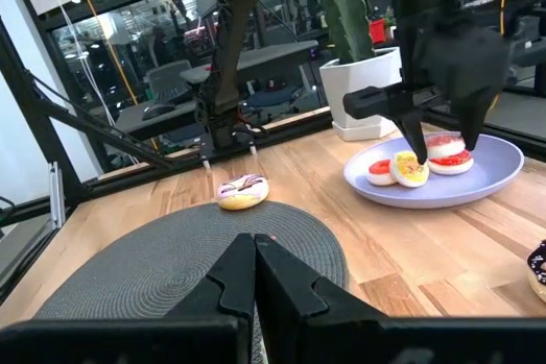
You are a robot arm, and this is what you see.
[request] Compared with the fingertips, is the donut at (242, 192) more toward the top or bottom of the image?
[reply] Top
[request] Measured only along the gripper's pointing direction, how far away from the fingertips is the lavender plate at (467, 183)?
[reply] 11.1 inches
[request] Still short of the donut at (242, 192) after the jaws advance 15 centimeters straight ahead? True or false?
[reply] True
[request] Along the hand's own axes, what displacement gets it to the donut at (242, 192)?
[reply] Right by 0.6 inches; down by 4.8 inches; forward by 14.4 inches
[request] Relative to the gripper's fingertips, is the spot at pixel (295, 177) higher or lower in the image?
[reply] Higher
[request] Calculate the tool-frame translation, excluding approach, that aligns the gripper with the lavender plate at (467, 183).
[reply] Right by 10.9 inches; down by 3.1 inches
